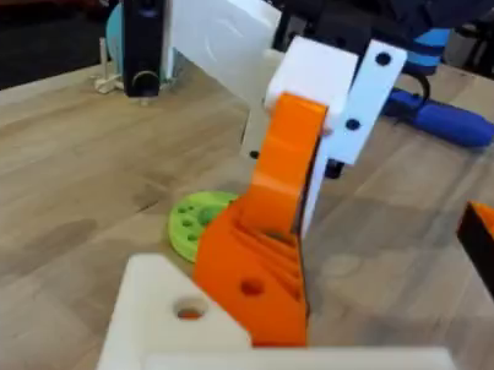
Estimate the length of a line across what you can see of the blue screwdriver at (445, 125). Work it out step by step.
Physical size: about 4.4 cm
Edge pixels: (442, 137), (452, 107)
Size in the image = sqrt((452 - 442)^2 + (137 - 107)^2) = 32 px
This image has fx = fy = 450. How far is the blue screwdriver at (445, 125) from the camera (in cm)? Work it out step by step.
Distance = focal length * physical size / size in the image = 450 * 4.4 / 32 = 61.9 cm
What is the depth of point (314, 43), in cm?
22.0
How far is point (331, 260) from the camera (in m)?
0.418
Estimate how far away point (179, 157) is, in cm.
52.8
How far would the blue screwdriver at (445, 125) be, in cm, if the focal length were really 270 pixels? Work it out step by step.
Distance = focal length * physical size / size in the image = 270 * 4.4 / 32 = 37.1 cm
